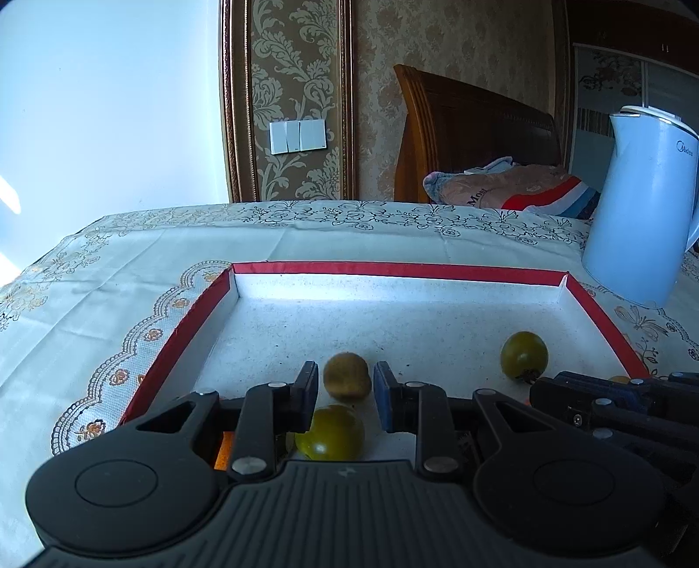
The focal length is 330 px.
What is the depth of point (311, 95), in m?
0.803
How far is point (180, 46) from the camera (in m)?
0.562
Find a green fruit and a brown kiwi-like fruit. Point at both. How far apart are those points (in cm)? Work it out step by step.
Green fruit: pixel (525, 354), depth: about 18.3 cm
Brown kiwi-like fruit: pixel (345, 373), depth: about 17.5 cm
Difference across the image: about 11.4 cm
Depth difference = 18.3 - 17.5 = 0.8 cm
Distance = sqrt(difference across the image^2 + depth difference^2) = sqrt(11.4^2 + 0.8^2) = 11.4 cm
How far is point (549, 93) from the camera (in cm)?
186.6
